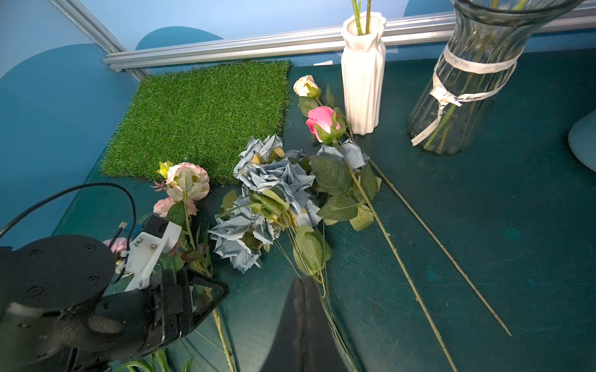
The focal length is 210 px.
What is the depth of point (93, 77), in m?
0.573
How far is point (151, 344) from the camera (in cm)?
20.8
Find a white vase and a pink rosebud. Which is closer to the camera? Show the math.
White vase: pixel (363, 57), depth ~ 26.3 cm
Pink rosebud: pixel (321, 114), depth ~ 32.3 cm
Compare the depths: 26.3 < 32.3
Closer: white vase
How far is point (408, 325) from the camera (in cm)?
26.6
